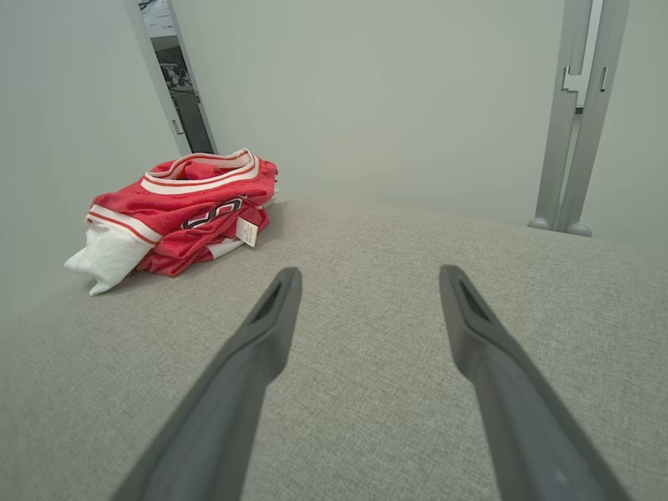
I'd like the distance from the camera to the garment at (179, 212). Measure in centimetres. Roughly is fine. approx. 38 centimetres
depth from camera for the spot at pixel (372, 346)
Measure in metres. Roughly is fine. approx. 0.25 metres
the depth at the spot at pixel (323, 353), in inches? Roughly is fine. approx. 10 inches
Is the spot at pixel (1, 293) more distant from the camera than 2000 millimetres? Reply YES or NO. NO
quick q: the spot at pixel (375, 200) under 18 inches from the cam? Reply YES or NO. NO
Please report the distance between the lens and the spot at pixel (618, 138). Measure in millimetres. approx. 501 millimetres
